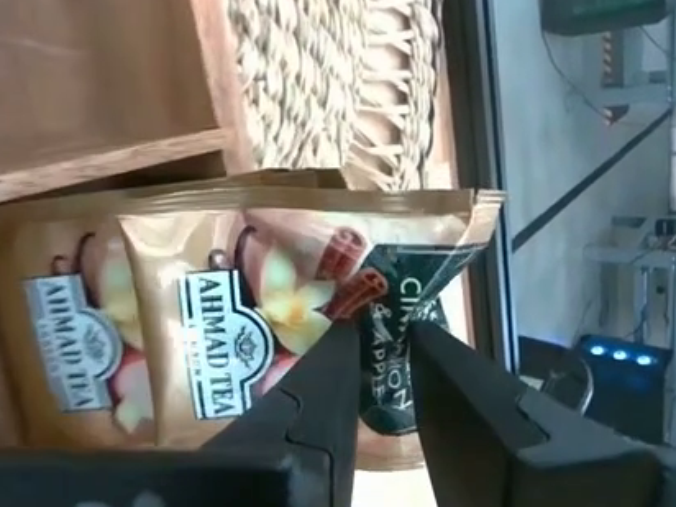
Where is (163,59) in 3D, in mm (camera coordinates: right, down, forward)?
(-38, -42, 114)

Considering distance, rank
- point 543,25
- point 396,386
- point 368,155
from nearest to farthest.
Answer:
point 396,386 < point 368,155 < point 543,25

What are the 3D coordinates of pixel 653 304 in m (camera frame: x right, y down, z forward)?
(1.853, 0.298, 3.138)

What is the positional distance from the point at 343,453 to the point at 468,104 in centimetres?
24.5

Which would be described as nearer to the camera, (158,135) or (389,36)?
(158,135)

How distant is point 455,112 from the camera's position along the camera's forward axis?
284 mm

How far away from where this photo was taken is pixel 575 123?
265.9cm

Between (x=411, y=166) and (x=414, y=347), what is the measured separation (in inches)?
6.54

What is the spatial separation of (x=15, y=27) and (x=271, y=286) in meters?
0.08

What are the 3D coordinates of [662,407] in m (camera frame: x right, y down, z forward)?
(1.674, 0.797, 2.765)

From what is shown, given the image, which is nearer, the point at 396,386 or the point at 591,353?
the point at 396,386

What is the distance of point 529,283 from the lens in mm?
2447

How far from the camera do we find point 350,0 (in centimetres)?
21.3

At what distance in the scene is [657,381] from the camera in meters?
2.75

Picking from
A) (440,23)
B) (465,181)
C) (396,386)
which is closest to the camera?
(396,386)

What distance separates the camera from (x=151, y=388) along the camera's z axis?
116 mm

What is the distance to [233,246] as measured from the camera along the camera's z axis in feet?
0.35

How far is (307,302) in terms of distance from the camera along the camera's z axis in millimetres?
107

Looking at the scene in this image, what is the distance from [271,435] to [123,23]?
0.329 feet

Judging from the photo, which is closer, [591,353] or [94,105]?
[94,105]

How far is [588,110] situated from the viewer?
9.103 ft

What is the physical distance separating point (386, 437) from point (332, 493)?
0.05 m

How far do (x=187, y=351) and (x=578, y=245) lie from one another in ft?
10.06
